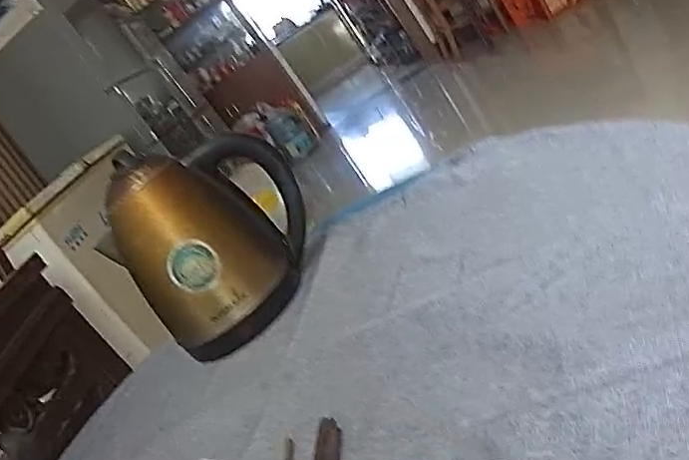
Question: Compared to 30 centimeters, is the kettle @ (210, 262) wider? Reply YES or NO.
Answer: NO

